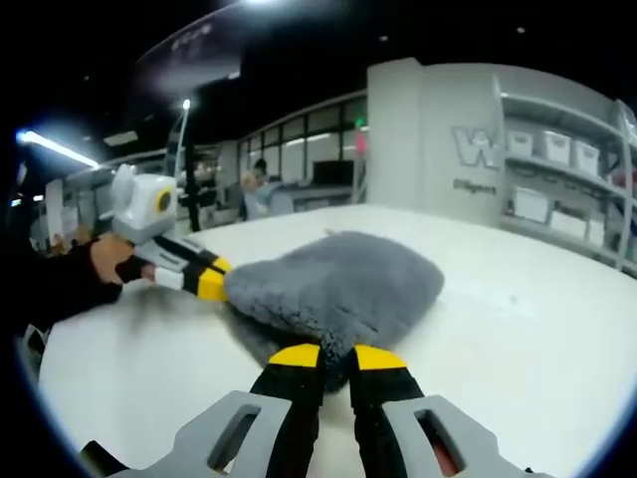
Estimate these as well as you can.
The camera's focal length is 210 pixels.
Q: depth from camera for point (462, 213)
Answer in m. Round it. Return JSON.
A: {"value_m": 2.20}
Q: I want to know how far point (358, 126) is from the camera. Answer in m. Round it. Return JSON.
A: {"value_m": 3.29}
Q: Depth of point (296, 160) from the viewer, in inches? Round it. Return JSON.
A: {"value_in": 184}
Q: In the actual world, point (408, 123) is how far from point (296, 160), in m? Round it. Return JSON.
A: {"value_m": 2.98}
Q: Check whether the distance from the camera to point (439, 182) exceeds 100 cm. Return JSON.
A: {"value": true}
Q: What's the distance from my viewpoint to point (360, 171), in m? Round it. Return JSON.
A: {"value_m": 3.12}
